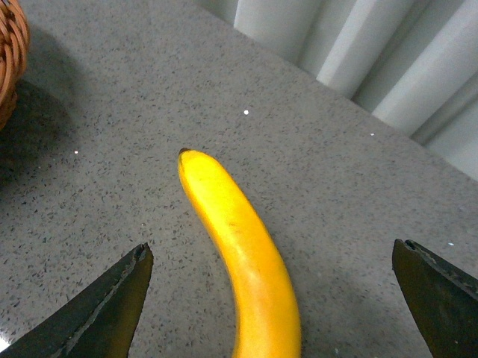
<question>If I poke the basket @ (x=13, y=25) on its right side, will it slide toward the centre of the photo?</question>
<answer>no</answer>
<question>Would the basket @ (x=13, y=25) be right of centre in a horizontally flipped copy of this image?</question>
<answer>yes</answer>
